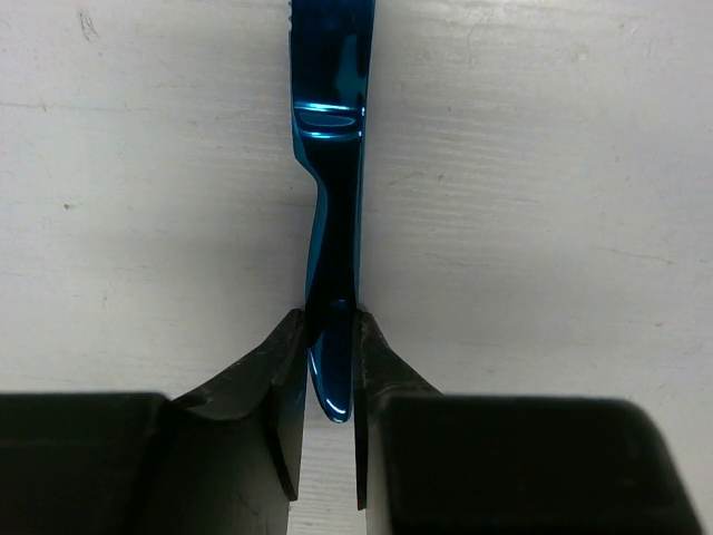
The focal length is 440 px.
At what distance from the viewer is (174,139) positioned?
118 millimetres

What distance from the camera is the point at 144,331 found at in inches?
6.00

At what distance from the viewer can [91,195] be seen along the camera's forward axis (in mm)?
126

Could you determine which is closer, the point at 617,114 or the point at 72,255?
the point at 617,114

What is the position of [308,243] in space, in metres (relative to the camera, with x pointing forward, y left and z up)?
(0.133, 0.012, 0.009)

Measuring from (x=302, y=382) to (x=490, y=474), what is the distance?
0.191 ft

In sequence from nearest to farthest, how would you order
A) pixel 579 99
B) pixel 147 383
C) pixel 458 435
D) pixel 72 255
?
1. pixel 458 435
2. pixel 579 99
3. pixel 72 255
4. pixel 147 383

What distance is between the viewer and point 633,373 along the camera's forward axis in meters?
0.159

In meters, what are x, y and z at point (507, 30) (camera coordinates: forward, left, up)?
(0.103, -0.038, 0.058)

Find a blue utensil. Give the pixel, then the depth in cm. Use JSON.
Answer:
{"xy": [335, 167], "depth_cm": 11.6}

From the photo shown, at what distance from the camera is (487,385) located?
0.163 meters

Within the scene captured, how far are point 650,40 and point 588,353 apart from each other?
0.325ft

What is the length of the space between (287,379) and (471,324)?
8.1 centimetres

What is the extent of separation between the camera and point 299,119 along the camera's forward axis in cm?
11.0

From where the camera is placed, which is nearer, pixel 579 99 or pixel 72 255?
pixel 579 99

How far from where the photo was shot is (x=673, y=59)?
4.17 inches

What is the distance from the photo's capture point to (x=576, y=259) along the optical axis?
13.5 cm

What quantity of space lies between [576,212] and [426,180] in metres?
0.046
